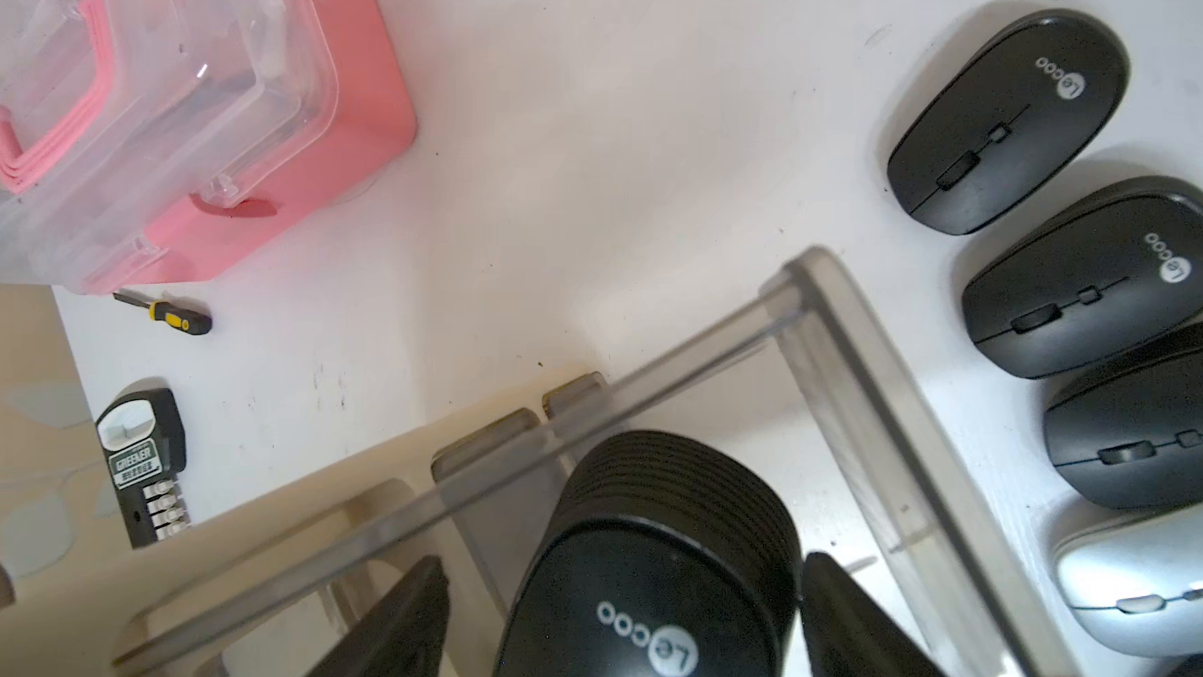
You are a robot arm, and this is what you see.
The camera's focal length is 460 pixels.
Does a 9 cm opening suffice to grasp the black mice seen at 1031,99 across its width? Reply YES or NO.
YES
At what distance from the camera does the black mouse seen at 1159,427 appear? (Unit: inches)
7.5 in
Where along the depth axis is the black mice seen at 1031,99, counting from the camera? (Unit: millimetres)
192 mm
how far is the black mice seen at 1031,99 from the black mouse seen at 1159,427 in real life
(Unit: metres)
0.137 m
